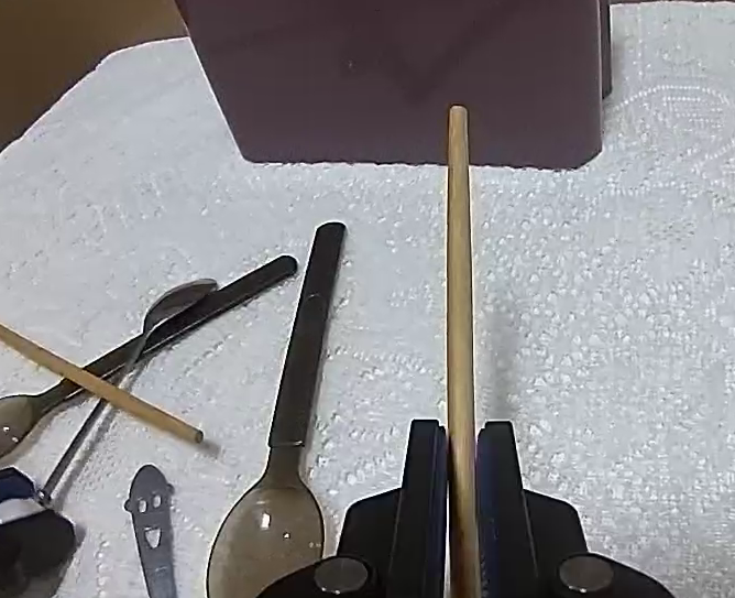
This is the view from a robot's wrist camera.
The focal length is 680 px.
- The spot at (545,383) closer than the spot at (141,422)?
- Yes.
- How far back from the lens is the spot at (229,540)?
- 17 cm.
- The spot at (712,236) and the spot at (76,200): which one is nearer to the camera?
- The spot at (712,236).
